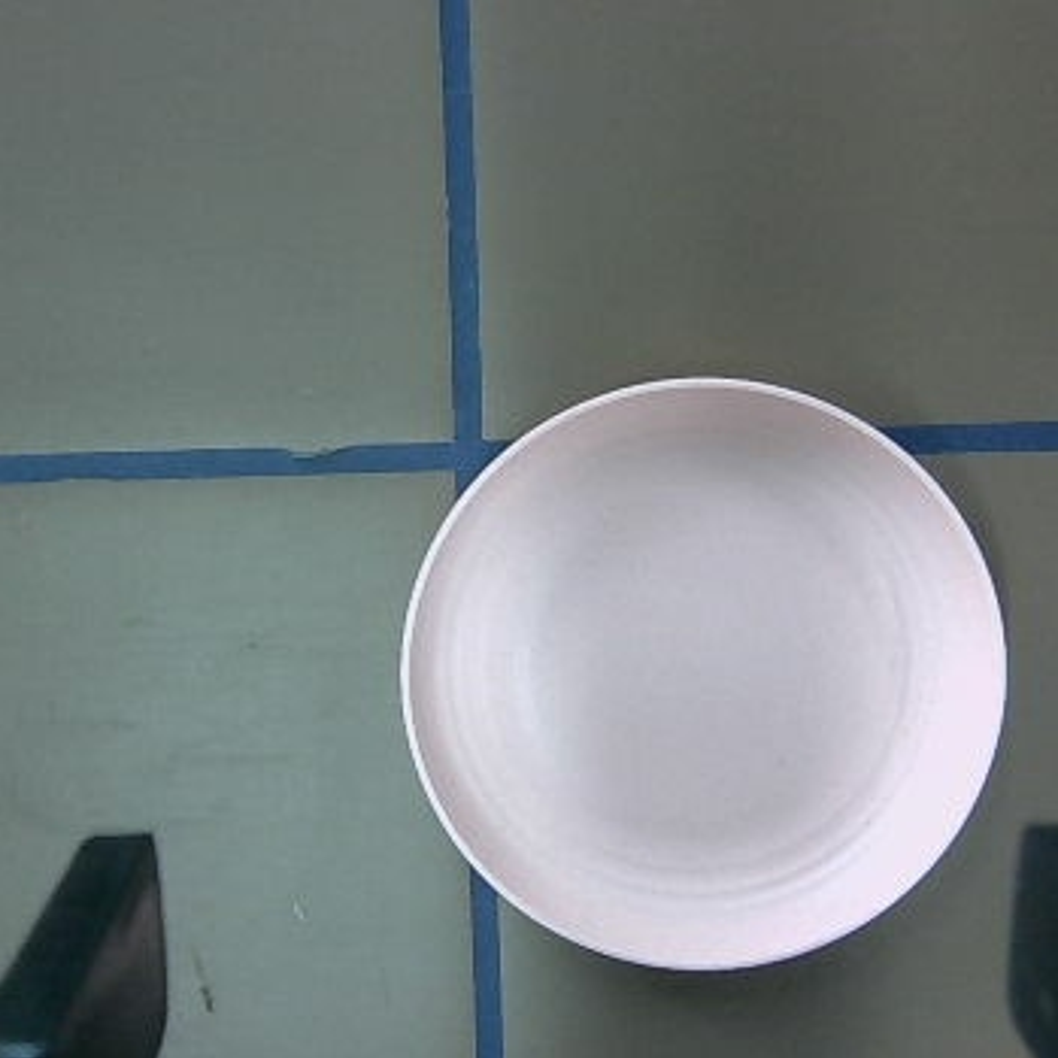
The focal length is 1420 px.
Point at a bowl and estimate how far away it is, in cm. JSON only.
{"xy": [704, 629], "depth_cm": 48.7}
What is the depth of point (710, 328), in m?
0.479
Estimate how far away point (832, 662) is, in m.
0.486
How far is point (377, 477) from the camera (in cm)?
48.9
